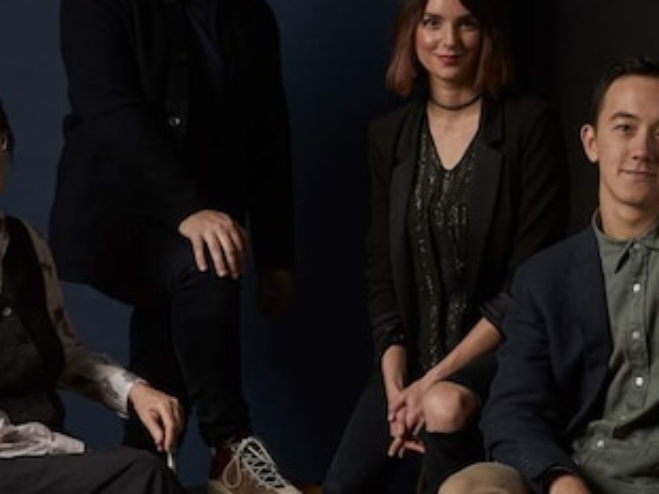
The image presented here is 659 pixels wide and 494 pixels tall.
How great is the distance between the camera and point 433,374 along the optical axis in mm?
3599

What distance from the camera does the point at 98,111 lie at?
376 centimetres

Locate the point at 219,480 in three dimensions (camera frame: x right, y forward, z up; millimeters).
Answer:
(-228, 3690, -483)

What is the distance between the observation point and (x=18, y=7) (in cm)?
460

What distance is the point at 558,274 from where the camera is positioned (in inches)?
130

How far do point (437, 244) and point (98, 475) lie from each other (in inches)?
39.4

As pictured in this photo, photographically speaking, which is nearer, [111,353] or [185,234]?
[185,234]

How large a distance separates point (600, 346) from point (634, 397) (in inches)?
4.4

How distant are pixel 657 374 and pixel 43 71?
2062 millimetres

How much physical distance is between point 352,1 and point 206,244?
4.35ft

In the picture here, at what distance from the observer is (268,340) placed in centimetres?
482

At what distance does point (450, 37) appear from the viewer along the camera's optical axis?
12.2 feet

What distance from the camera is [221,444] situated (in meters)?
3.70

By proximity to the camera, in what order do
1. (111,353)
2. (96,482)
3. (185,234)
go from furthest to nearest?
1. (111,353)
2. (185,234)
3. (96,482)

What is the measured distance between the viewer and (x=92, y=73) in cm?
378

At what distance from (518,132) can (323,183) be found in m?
1.17

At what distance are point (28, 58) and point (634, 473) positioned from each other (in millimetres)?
2143

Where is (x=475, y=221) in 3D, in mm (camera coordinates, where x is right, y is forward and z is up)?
(304, 3711, 53)

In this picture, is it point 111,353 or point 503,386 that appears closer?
point 503,386

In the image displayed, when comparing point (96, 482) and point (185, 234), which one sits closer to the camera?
point (96, 482)

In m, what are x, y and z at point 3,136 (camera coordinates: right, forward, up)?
(-0.60, 3.32, 0.20)

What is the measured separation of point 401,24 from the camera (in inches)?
150

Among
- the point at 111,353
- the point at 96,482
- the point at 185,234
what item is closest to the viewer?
the point at 96,482
